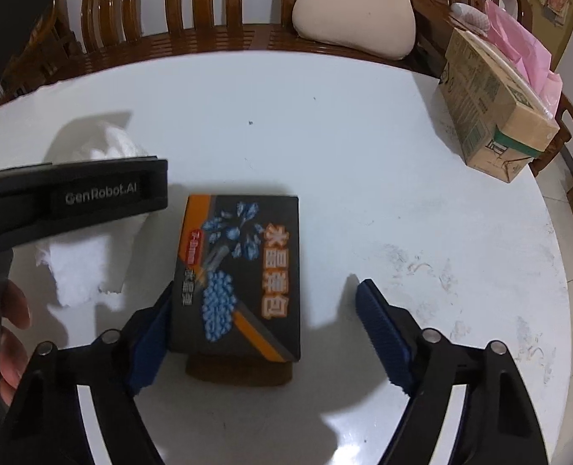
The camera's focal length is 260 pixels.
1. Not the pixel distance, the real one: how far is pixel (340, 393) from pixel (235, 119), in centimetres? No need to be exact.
18 centimetres
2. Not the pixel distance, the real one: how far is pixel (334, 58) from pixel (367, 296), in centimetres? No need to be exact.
24 centimetres
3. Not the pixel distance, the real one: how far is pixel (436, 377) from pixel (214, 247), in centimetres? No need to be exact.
9 centimetres
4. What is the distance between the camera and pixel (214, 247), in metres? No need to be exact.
0.10 metres
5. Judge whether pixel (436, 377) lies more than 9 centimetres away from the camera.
no
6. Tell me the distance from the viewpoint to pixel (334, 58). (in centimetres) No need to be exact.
23 centimetres
